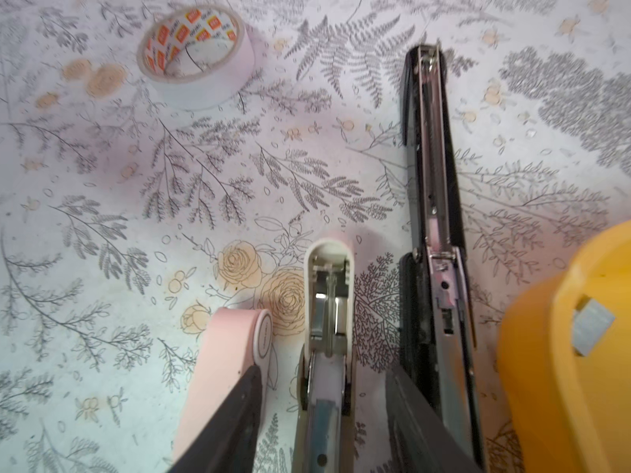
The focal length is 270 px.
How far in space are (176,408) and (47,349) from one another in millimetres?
94

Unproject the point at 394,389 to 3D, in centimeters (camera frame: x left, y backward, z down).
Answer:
(-2.5, -8.3, 4.5)

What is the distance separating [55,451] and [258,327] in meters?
0.132

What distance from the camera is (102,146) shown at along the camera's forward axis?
0.727 ft

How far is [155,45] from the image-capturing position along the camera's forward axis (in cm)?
23.0

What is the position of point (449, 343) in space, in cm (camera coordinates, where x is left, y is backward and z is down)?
(-6.1, -11.8, 4.5)

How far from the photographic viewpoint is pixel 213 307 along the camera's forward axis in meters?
0.166

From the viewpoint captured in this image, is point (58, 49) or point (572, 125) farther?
point (58, 49)

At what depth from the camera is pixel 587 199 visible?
0.520ft

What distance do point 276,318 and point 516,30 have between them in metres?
0.284

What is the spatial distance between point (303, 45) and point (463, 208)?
19.1 cm

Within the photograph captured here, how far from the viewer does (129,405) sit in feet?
0.506

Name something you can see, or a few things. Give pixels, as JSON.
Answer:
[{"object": "pink stapler", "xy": [329, 287]}]

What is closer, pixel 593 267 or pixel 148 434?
pixel 593 267

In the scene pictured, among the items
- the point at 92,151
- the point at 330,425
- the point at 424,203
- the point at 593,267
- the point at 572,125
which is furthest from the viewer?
the point at 92,151

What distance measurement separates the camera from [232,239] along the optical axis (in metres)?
0.180

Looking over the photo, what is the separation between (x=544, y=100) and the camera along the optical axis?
0.185 meters

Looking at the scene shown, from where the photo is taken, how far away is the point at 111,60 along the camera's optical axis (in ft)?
0.845
